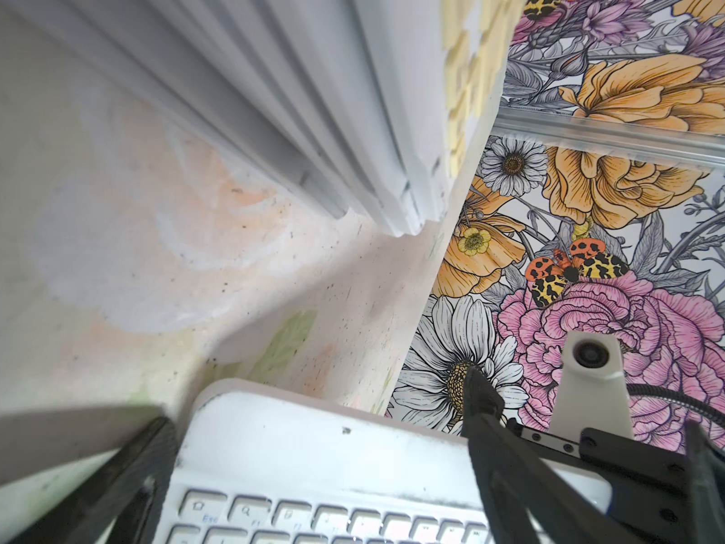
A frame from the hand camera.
less depth (the surface at <289, 498> vs the surface at <561, 195>): The surface at <289, 498>.
camera-to-surface at <547, 314> distance: 0.643 m.
3D dist the surface at <588, 127> to the surface at <561, 195>: 0.118 m.
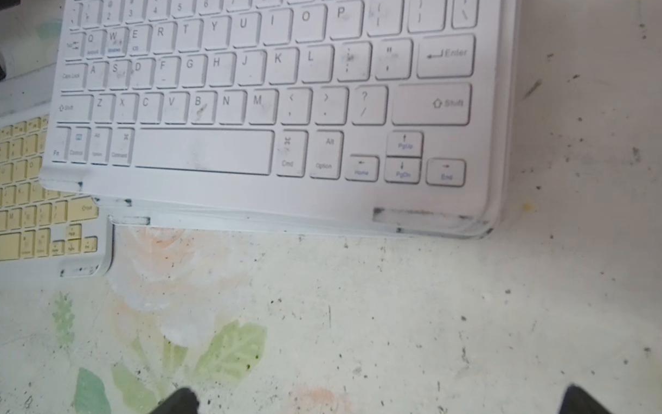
less depth (the surface at <216, 0> vs the surface at <38, 117>): The surface at <216, 0>.
camera-to-surface at <284, 56> distance: 0.168 m.
3D dist the surface at <284, 56> to the surface at <216, 0>: 0.051 m.
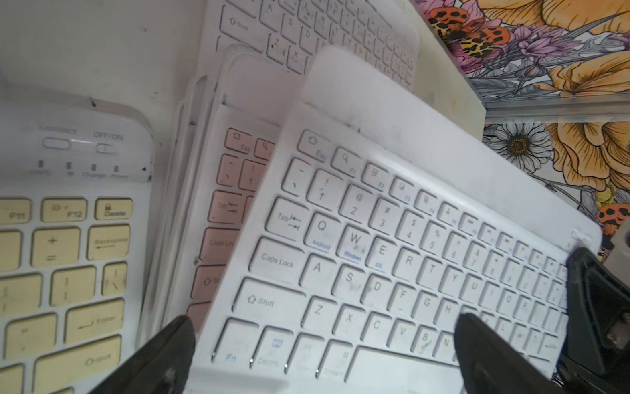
less depth (the surface at <532, 115> vs the surface at <403, 320>): The surface at <403, 320>.
camera-to-surface at <261, 293> distance: 0.116 m.
3D dist the surface at <518, 99> to the surface at <261, 293>: 0.698 m.
